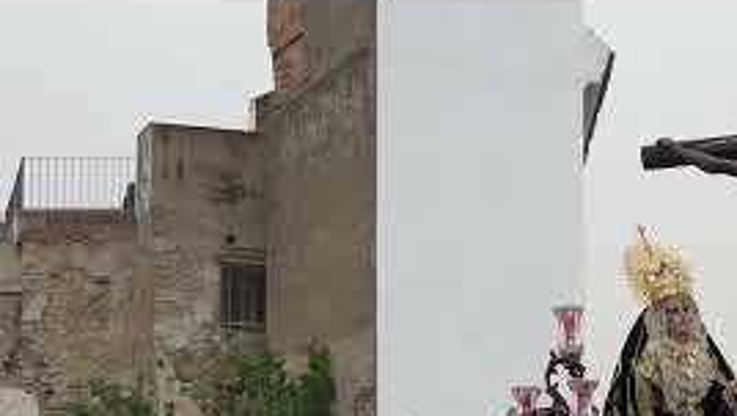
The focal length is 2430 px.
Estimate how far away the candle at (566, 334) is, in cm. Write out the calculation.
Edge pixels: (568, 304), (571, 357)
Actual size ≈ 35.9 cm
Apparent size = √((571 - 568)² + (357 - 304)²) = 53 px
Depth = focal length · actual size / apparent size = 2430 · 35.9 / 53 = 1646.0 cm
